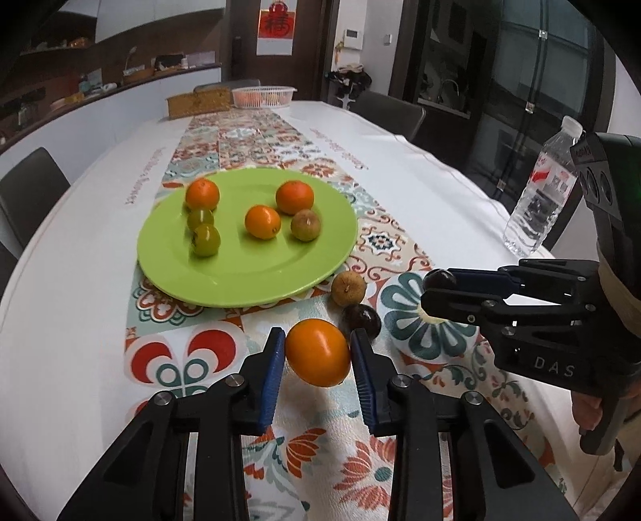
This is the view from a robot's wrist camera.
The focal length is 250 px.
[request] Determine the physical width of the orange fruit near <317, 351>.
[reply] 29mm
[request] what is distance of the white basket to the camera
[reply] 742mm
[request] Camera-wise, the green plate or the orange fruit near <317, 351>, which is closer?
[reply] the orange fruit
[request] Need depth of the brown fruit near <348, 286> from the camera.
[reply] 173mm
